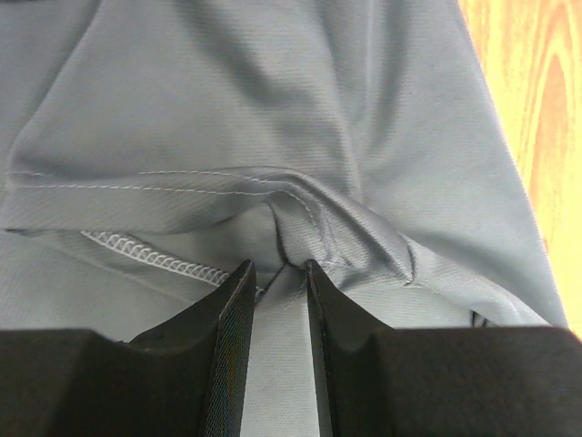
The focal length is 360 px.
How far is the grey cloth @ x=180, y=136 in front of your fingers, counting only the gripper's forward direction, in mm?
It's 32 mm.

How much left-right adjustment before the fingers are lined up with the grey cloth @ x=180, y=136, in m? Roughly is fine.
Approximately 0.04 m to the left.

